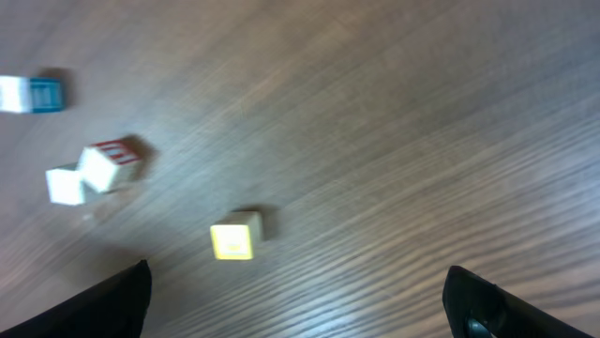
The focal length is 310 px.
- Can you measure the surface at (185, 41) to the surface at (23, 173)? Give it in cm. Round it. Answer in JSON.
- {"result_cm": 23}
- Can you measure the surface at (152, 44) to the surface at (320, 299)? Give it in cm. Round it. Answer in JSON.
- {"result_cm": 26}
- Can you measure the surface at (461, 244) to the surface at (88, 284)? Give it in cm. Round it. Answer in JSON.
- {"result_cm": 37}
- Please tell me whether the surface at (152, 44) or the surface at (197, 294) is farther from the camera. Answer in JSON.
- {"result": "surface at (197, 294)"}
- Looking at this photo, what's the depth of the surface at (461, 244)? Give it in cm. Round it. Answer in JSON.
- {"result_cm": 23}
- Between the surface at (23, 173) and the surface at (320, 299), which is nearer the lens? Answer in JSON.
- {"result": "surface at (320, 299)"}
- the camera and the surface at (88, 284) more than 10 centimeters apart? Answer in JSON.
- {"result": true}
